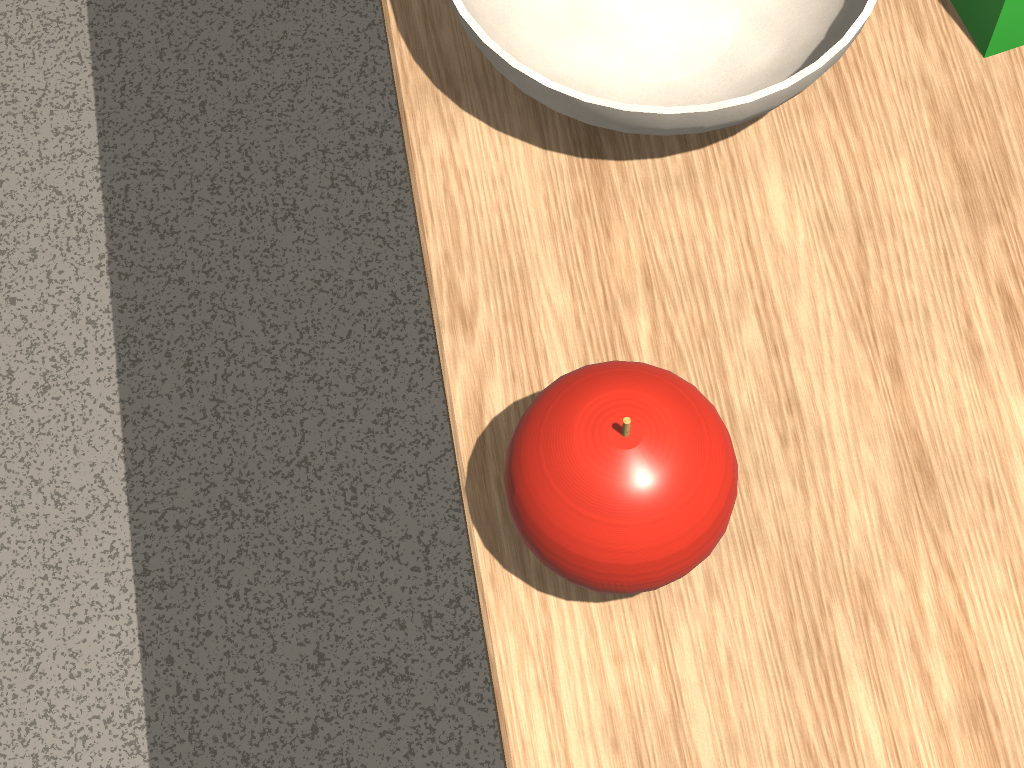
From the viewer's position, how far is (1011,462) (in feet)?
2.274

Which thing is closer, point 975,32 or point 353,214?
point 975,32

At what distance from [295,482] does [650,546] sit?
109.8 centimetres

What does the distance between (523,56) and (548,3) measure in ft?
0.116

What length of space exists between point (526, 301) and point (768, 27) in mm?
155

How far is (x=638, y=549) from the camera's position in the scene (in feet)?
2.033

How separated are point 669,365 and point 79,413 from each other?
1.106 metres

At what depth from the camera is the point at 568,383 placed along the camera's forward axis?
2.095ft

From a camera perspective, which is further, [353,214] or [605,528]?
[353,214]

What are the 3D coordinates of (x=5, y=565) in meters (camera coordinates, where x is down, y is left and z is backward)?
(0.157, 0.439, -1.660)

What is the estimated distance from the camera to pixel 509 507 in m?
0.644

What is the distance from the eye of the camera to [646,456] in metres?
0.617

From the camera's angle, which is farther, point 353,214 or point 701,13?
point 353,214

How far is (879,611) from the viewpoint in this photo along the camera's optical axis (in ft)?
2.196

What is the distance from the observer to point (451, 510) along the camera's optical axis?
167.9 centimetres

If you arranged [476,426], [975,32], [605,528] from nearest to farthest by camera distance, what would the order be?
1. [605,528]
2. [476,426]
3. [975,32]

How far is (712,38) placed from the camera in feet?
2.523

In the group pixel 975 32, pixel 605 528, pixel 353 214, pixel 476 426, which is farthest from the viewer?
pixel 353 214

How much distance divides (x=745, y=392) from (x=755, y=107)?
104mm

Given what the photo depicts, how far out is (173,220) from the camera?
180.7 cm

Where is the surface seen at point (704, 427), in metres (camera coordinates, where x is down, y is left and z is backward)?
(0.014, -0.063, -0.629)

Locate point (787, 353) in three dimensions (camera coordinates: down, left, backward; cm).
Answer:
(-1.1, -10.2, -71.3)

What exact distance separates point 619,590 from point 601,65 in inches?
9.15
